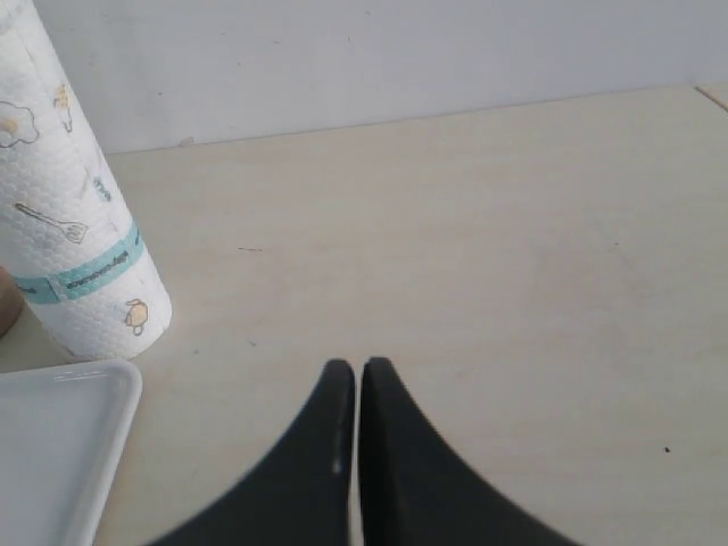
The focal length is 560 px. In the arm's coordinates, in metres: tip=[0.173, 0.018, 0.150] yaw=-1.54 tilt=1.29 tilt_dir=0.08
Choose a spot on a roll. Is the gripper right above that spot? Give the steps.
Roll: at (68, 216)
Spot straight below the gripper: below the image
Error right in the image ~ -0.180 m
Error up in the image ~ 0.201 m
Image right, in the arm's axes = (cos(yaw), sin(yaw)) = (cos(-1.54), sin(-1.54)) = (0.031, -1.000)
Image up, in the arm's axes = (-sin(yaw), cos(yaw)) = (1.000, 0.031)
Move = error right * image right + error up * image up = -0.180 * (0.031, -1.000) + 0.201 * (1.000, 0.031) = (0.195, 0.186) m
Target = tip + move = (0.173, 0.018) + (0.195, 0.186) = (0.368, 0.204) m
Length of the move = sqrt(0.195**2 + 0.186**2) = 0.269 m
Lined up (within 0.02 m)? 0.269 >= 0.02, so no
